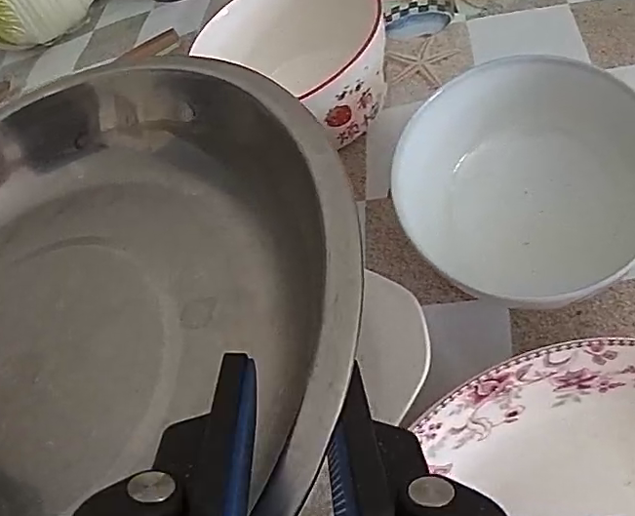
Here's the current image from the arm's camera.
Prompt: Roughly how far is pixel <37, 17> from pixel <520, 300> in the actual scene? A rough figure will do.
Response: About 487 mm

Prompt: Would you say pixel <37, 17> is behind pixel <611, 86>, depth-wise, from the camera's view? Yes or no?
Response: Yes

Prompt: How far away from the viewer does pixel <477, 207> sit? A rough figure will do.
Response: About 258 mm

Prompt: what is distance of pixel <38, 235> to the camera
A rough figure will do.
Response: About 206 mm

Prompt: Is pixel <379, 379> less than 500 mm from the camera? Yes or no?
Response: Yes

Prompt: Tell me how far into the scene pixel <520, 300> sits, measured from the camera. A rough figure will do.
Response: About 196 mm

